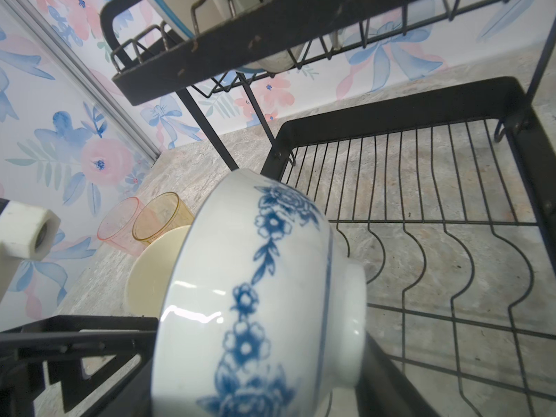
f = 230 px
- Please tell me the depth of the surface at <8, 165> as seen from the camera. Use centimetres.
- About 45.6 centimetres.
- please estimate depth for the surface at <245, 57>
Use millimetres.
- About 105 millimetres.
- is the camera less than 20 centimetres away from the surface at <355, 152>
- Nope.
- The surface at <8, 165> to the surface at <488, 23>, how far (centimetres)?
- About 91.6 centimetres.
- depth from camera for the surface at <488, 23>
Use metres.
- About 0.392 metres.
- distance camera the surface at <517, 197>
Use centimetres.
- About 25.3 centimetres.
